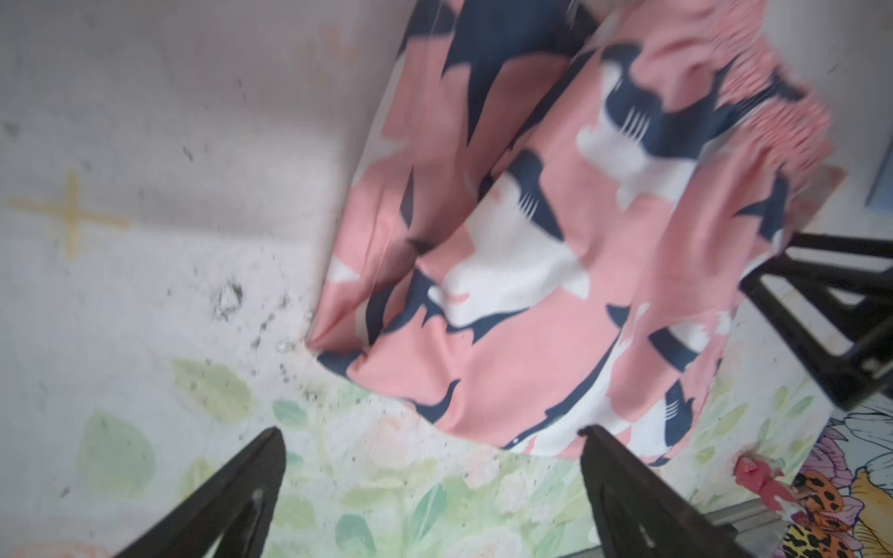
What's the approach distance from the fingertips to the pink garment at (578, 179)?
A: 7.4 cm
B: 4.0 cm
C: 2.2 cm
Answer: A
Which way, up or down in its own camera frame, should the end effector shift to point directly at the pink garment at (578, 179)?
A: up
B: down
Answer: A
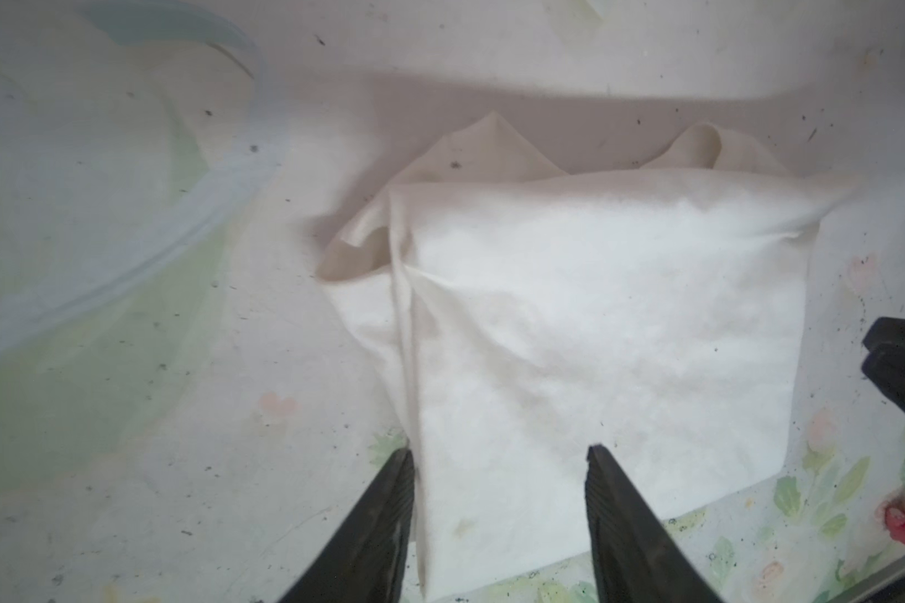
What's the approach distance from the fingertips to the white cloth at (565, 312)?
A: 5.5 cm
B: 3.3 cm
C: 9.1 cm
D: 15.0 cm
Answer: C
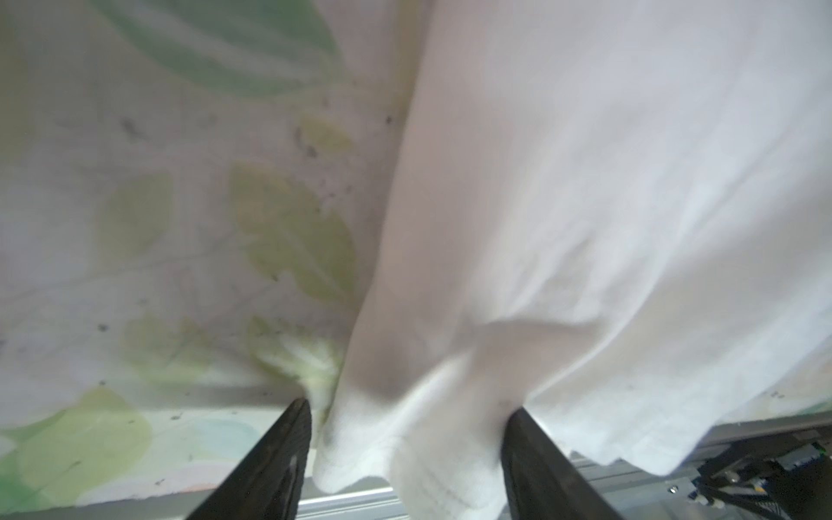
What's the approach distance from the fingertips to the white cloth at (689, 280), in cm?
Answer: 1.0 cm
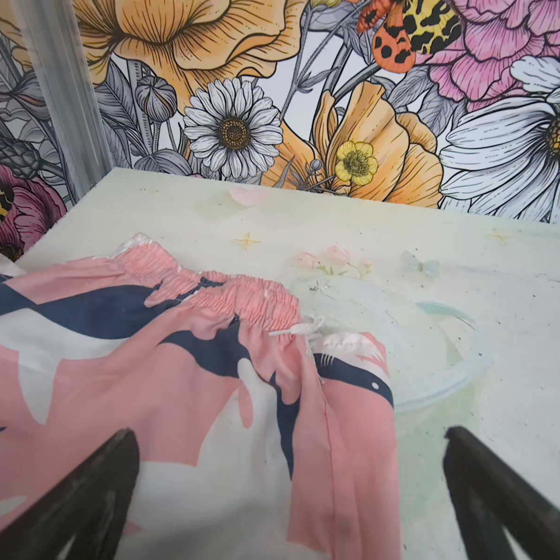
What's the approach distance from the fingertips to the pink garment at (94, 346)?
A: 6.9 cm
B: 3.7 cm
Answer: A
